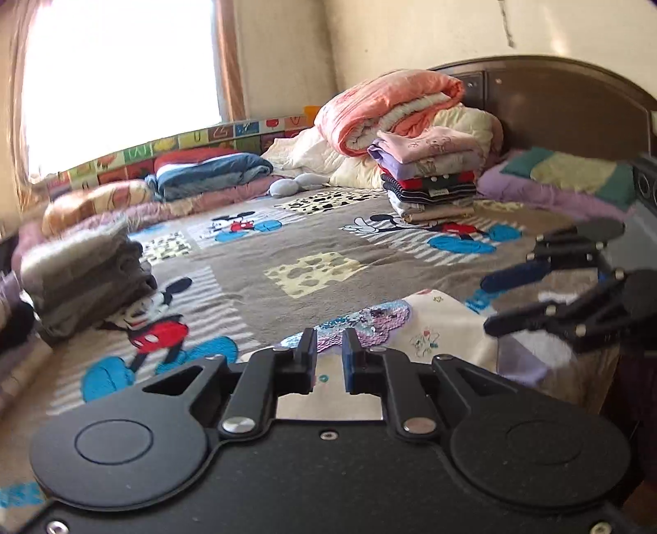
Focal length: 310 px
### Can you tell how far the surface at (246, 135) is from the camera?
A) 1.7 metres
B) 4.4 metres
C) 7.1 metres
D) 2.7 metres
A)

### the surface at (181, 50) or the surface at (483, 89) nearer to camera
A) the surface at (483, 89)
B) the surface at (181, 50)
A)

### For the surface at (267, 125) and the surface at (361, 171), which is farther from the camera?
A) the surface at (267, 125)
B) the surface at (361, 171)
A)

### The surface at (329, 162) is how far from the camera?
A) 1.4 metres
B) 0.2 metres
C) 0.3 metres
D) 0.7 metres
A)

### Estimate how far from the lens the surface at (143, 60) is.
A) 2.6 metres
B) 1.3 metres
B)

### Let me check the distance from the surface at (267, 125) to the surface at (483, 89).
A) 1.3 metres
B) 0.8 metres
A)

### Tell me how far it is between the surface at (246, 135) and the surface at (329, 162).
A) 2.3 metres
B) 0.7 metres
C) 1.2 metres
B)

